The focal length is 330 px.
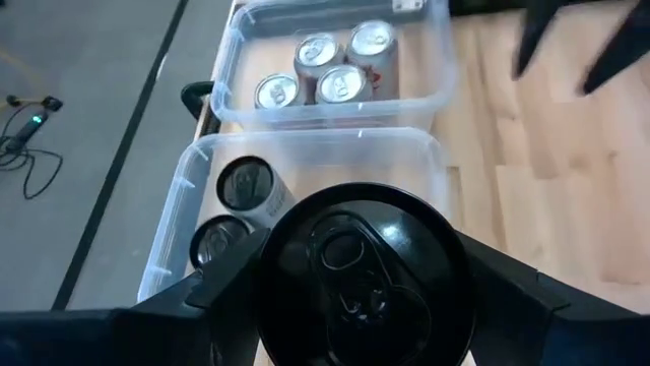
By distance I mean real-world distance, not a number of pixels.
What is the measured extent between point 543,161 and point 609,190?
0.248 feet

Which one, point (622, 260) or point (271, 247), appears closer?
point (271, 247)

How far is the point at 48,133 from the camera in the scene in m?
1.999

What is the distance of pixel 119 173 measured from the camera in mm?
1745

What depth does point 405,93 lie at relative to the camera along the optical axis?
499mm

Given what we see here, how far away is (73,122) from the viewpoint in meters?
1.997

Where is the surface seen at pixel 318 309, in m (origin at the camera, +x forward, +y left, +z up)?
(0.080, 0.002, -0.030)

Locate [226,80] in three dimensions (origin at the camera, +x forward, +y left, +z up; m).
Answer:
(0.379, 0.116, 0.122)

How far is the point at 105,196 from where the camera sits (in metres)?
1.693

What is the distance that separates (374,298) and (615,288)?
39.9 cm

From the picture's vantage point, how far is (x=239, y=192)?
293mm

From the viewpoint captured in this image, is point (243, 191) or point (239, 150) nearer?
point (243, 191)

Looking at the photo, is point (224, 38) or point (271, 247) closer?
point (271, 247)

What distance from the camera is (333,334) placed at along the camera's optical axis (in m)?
0.079

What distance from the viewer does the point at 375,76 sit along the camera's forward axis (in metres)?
0.395

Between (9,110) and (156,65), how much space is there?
102.0 centimetres

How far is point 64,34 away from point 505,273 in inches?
131.39
